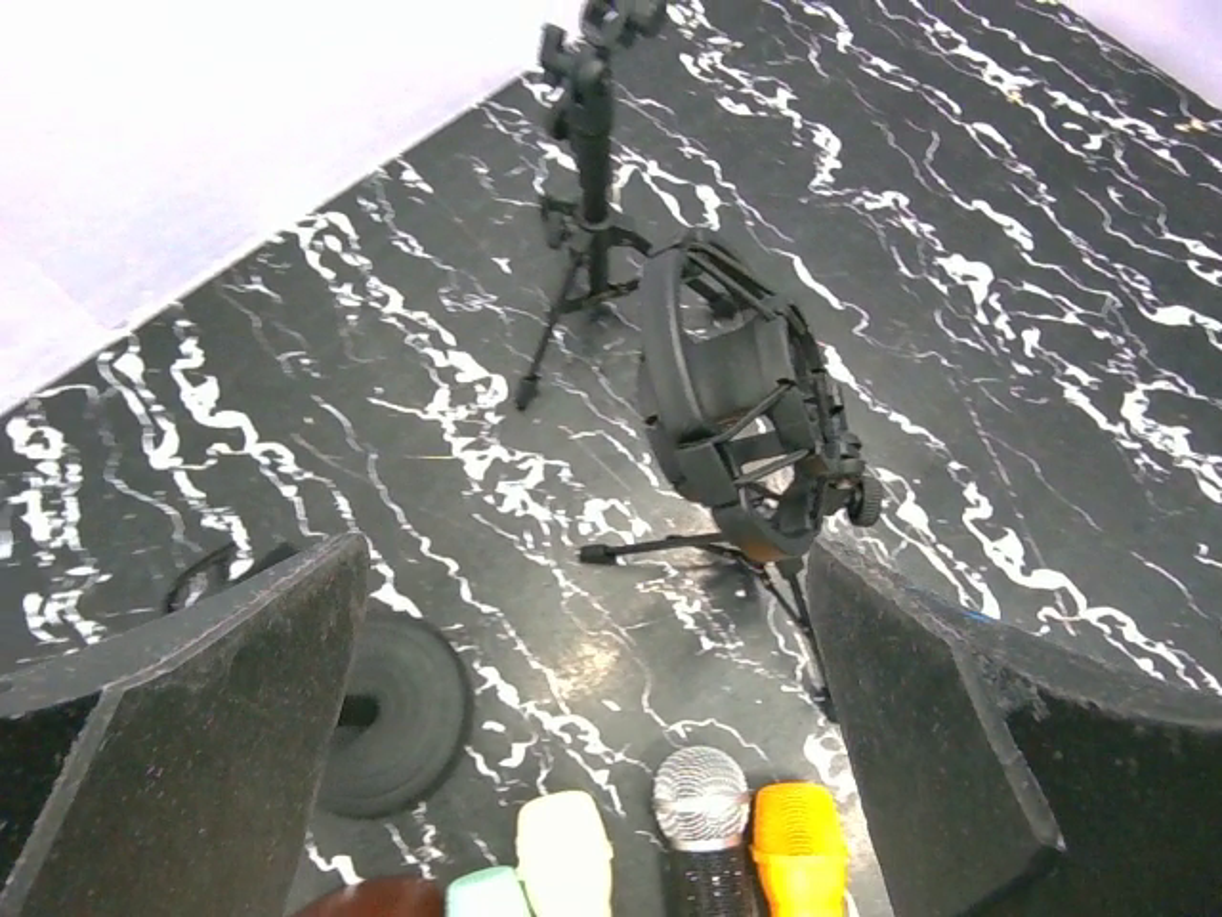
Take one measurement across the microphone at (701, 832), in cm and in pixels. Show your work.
True size ≈ 4.1 cm
Opposite edges: (662, 834), (743, 830)
Size in the image = sqrt((743 - 662)^2 + (834 - 830)^2) = 81 px
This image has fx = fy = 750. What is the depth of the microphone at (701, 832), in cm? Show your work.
Depth = focal length * true size / size in the image = 750 * 4.1 / 81 = 38.0 cm
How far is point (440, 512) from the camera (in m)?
0.478
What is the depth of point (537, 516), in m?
0.476
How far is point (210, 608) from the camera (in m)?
0.103
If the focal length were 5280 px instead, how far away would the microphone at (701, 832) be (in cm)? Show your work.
Depth = focal length * true size / size in the image = 5280 * 4.1 / 81 = 267.3 cm
